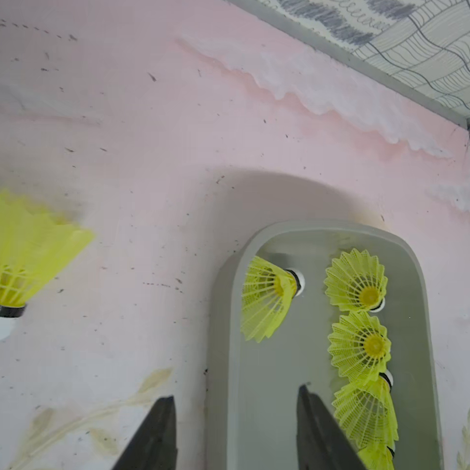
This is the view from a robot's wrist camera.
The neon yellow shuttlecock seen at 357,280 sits 34.6 cm from the camera.
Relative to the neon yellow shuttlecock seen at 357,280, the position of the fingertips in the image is lower.
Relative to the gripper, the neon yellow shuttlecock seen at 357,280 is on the right.
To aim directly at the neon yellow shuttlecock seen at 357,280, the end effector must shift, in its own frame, down.
